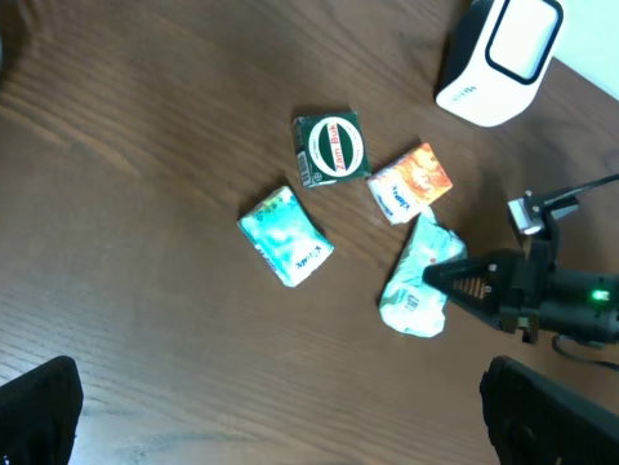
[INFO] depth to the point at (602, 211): 0.577 metres
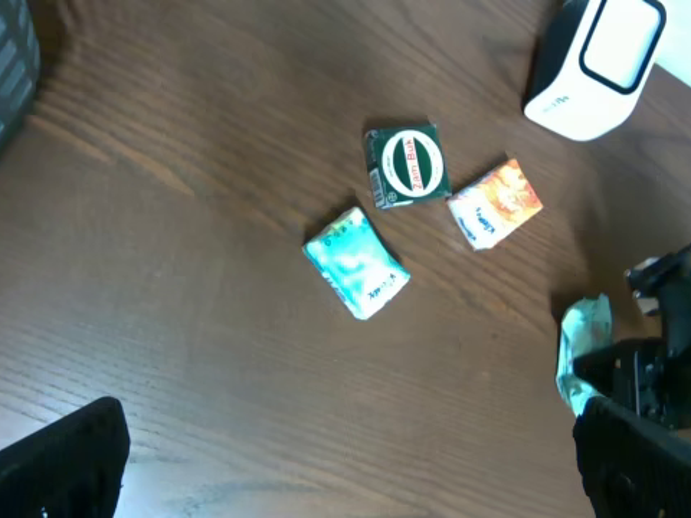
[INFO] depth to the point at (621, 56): 0.418 metres
